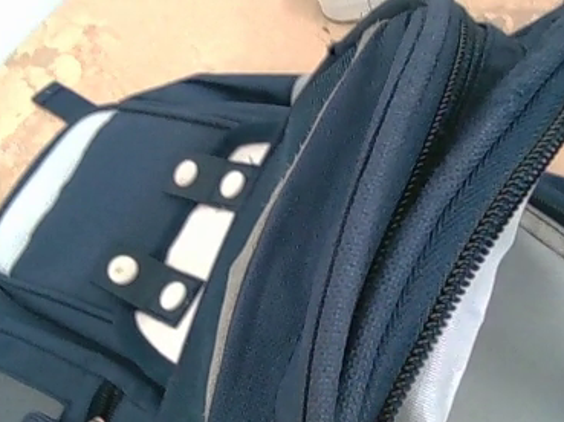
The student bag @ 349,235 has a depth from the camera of 10 centimeters.
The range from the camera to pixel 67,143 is 36 centimeters.
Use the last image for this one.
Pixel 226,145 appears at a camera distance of 35 centimeters.
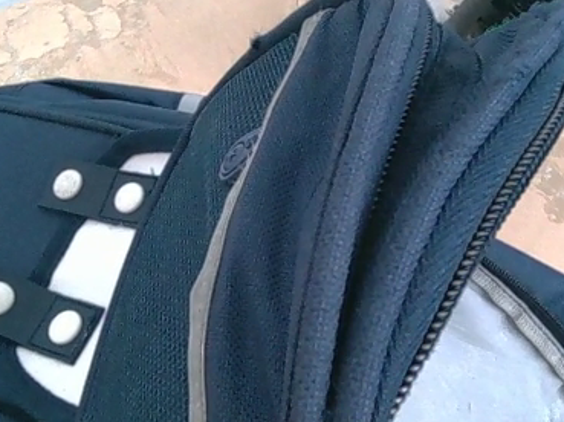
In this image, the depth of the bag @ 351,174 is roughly 8 centimeters.
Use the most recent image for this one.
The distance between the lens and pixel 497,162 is 8 centimeters.
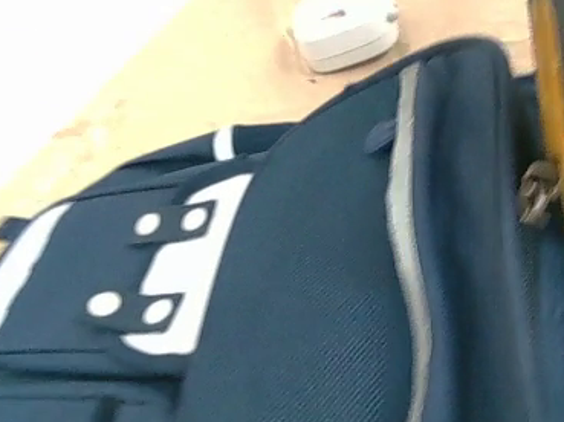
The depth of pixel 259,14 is 68 centimeters.
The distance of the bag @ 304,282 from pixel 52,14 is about 54 centimeters.
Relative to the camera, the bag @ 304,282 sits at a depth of 25 centimeters.
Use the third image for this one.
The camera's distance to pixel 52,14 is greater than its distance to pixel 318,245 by 41 centimeters.
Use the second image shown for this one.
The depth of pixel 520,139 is 8 centimeters.
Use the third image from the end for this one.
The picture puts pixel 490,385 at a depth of 25 centimeters.
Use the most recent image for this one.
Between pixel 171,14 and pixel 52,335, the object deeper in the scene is pixel 171,14.
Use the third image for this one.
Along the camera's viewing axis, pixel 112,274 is 35 centimeters out.
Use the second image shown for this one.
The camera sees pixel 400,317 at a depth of 7 centimeters.
